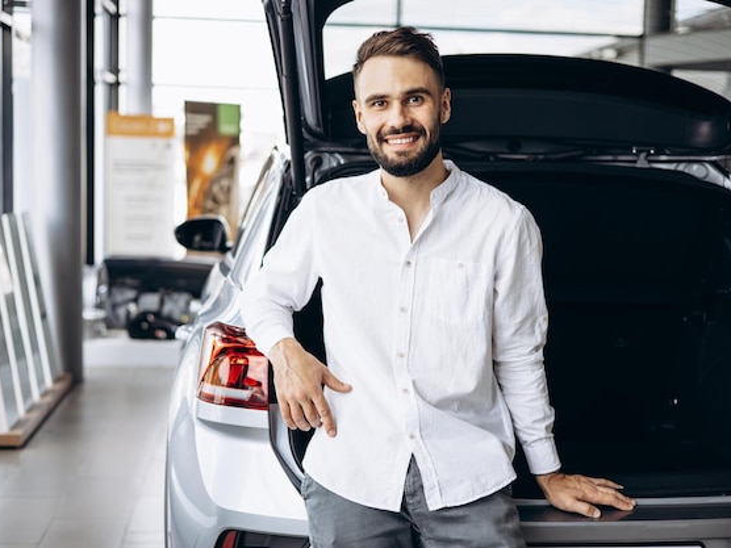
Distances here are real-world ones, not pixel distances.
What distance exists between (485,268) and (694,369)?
1251 millimetres

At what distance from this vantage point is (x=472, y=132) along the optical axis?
7.78ft

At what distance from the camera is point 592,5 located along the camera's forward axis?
85.4 inches

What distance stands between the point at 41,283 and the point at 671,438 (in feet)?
12.8

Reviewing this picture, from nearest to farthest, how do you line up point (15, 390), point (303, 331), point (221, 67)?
point (303, 331) < point (15, 390) < point (221, 67)

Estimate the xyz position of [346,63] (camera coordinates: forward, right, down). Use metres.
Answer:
(2.19, -0.04, -0.46)

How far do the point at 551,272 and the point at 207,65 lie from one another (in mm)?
8835

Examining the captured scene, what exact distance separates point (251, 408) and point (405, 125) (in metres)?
0.60

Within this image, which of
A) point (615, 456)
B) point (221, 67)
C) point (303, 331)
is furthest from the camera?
point (221, 67)

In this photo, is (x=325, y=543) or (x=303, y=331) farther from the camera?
(x=303, y=331)

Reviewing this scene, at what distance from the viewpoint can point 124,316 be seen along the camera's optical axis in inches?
271

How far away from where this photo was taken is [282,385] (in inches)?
69.2

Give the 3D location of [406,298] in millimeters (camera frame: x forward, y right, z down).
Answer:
(1709, 71, 43)

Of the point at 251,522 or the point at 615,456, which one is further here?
the point at 615,456

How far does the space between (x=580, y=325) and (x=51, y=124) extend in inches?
150

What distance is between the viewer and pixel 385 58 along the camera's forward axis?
1.72 metres

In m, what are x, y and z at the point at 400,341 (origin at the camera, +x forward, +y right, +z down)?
(1.71, 0.06, 0.11)

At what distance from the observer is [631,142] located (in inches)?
94.1

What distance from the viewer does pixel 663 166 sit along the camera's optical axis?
7.80 feet

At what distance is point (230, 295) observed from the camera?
2.25 metres

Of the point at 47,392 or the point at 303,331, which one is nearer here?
the point at 303,331

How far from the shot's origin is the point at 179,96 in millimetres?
11620

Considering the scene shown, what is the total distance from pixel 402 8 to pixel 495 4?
7.8 inches
